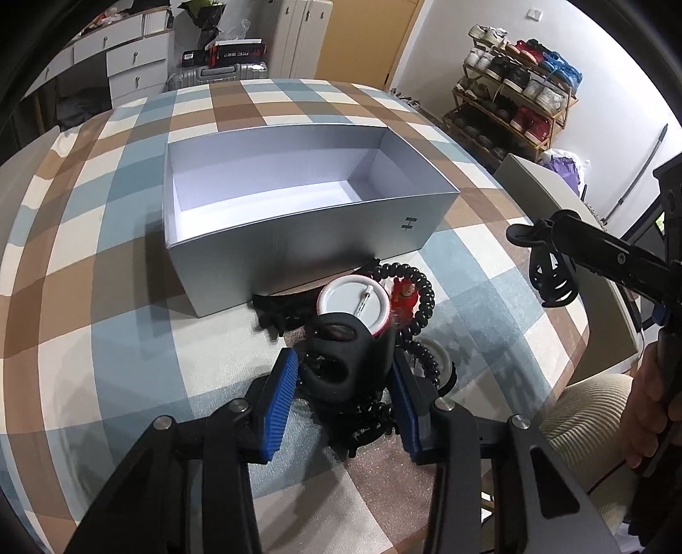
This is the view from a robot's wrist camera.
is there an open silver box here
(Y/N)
Y

